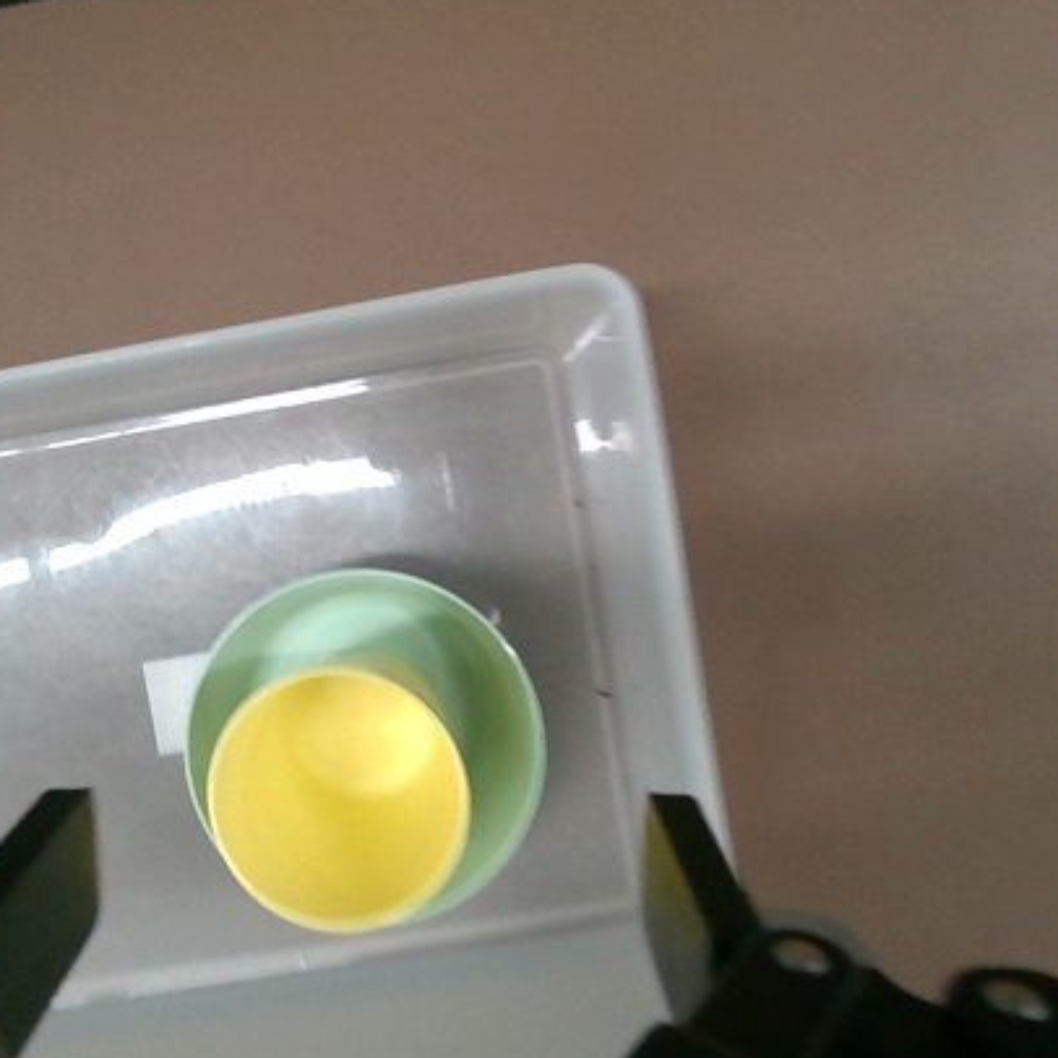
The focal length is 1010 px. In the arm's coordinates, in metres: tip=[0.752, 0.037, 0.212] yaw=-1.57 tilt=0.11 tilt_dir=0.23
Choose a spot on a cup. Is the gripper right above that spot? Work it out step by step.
Cup: at (363, 728)
Where the gripper would land: (410, 701)
Offset right in the image ~ -0.016 m
Offset up in the image ~ -0.013 m
Image right, in the arm's axes = (cos(yaw), sin(yaw)) = (cos(-1.57), sin(-1.57)) = (0.001, -1.000)
Image up, in the arm's axes = (-sin(yaw), cos(yaw)) = (1.000, 0.001)
Move = offset right * image right + offset up * image up = -0.016 * (0.001, -1.000) + (-0.013) * (1.000, 0.001) = (-0.013, 0.016) m
New position = tip + move = (0.752, 0.037) + (-0.013, 0.016) = (0.739, 0.053) m
Length of the move = sqrt((-0.013)**2 + 0.016**2) = 0.021 m
Lined up (within 0.02 m)? 0.021 >= 0.02, so no
